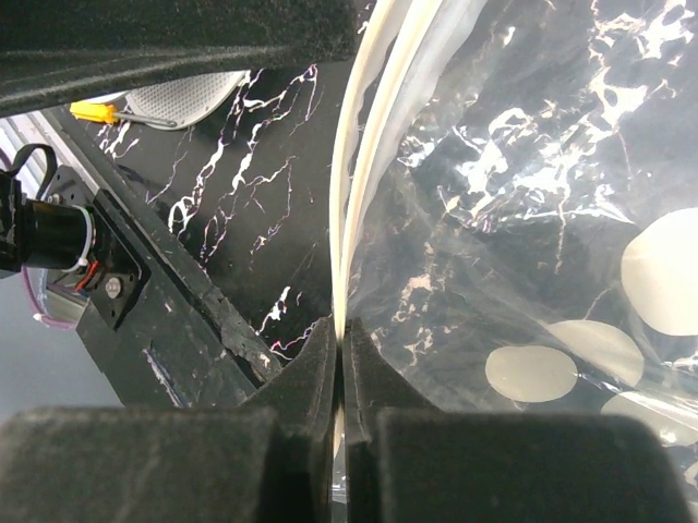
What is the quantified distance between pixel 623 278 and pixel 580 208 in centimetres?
3.9

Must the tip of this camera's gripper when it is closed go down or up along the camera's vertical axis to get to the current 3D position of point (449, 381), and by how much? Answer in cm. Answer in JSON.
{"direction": "down", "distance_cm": 4.6}

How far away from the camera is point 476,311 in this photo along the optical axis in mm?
255

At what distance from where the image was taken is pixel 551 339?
23.4 cm

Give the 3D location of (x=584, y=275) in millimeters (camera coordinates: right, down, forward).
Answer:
(114, 7, 230)

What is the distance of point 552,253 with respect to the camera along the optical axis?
0.780ft

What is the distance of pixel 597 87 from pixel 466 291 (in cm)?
12.1

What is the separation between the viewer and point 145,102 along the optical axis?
431 mm

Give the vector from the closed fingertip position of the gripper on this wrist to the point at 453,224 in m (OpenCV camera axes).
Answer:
(0.061, -0.041, 0.117)

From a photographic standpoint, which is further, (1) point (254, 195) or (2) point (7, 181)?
(2) point (7, 181)

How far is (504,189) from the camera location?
0.253 metres

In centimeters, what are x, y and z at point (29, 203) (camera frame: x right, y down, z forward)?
(-27.6, -5.0, 40.4)

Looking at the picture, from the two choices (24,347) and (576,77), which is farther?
(24,347)

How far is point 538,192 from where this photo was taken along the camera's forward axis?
0.244 metres

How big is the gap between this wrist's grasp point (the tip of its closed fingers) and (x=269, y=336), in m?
0.194

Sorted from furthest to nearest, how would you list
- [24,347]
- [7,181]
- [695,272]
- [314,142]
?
[24,347] → [7,181] → [314,142] → [695,272]

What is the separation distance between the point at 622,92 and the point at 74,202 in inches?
19.07

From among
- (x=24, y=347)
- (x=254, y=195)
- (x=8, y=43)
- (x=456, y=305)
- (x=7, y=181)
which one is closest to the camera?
(x=8, y=43)

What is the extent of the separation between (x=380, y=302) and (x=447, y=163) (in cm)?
9.0

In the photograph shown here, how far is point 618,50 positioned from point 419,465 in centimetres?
26.3

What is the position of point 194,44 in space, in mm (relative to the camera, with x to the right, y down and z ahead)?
(-27, -38, 83)

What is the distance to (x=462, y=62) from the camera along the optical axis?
27.2 centimetres

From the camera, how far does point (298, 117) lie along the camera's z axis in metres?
0.336

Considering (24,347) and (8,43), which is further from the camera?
(24,347)

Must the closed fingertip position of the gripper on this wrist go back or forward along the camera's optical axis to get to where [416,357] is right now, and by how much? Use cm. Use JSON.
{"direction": "forward", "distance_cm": 12.2}

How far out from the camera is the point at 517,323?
244mm
